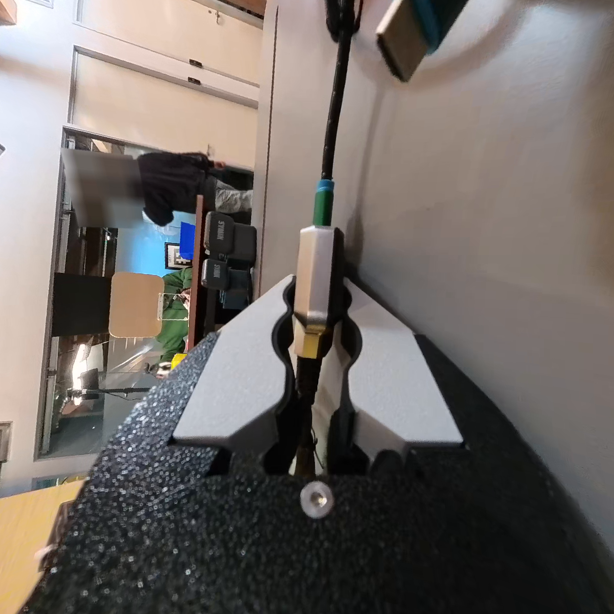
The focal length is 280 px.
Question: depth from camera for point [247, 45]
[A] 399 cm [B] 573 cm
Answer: A

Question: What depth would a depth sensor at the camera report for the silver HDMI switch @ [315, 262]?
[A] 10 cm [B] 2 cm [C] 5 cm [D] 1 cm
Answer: A

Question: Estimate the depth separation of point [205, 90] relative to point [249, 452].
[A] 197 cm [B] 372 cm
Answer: B

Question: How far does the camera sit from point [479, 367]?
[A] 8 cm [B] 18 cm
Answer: A

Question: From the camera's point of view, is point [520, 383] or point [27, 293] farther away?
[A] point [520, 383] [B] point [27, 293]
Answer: B

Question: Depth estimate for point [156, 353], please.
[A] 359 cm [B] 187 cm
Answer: A

